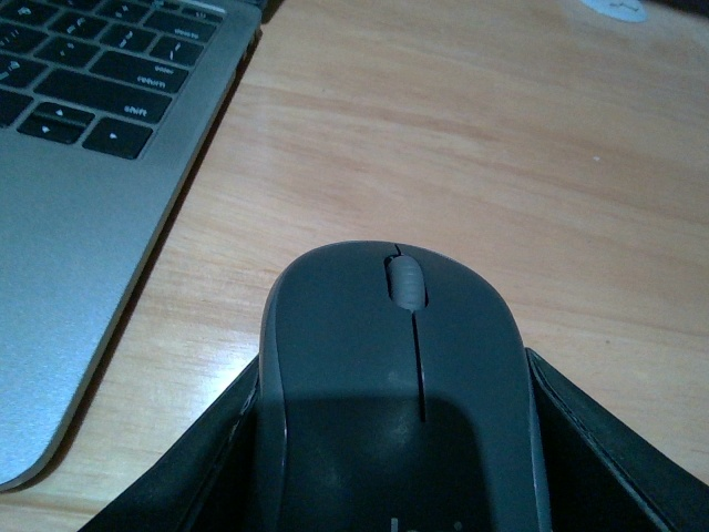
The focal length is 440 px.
[INFO] lens-to-spot at (145, 375) distance: 11.1 centimeters
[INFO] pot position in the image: No pot visible
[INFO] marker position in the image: No marker visible
[INFO] mouse position in the image: (389, 334)
